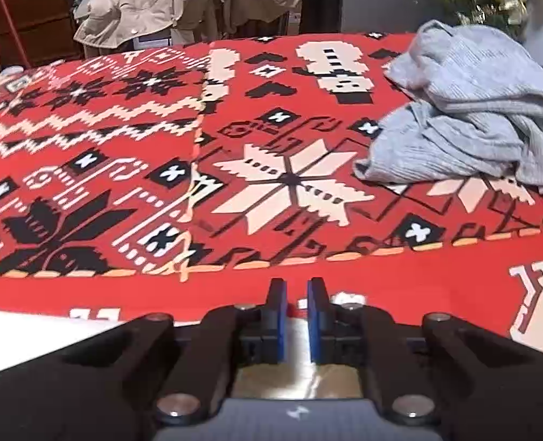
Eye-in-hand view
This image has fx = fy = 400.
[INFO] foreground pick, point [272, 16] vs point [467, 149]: point [467, 149]
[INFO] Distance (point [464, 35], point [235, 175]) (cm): 22
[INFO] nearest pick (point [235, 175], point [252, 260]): point [252, 260]
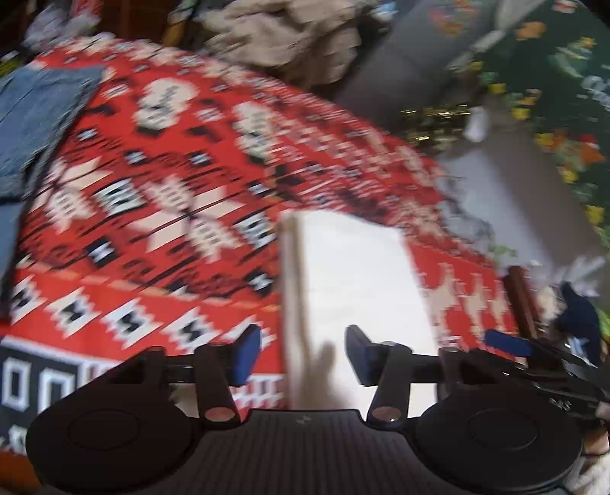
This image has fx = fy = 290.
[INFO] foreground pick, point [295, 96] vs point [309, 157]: point [309, 157]
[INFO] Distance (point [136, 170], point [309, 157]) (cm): 22
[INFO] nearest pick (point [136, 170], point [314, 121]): point [136, 170]
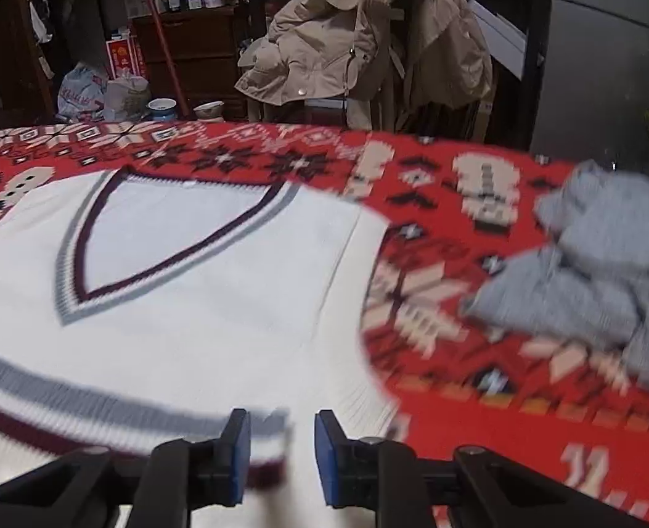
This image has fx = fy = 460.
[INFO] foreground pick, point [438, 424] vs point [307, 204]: point [438, 424]
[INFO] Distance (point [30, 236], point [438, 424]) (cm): 36
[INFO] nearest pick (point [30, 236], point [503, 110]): point [30, 236]
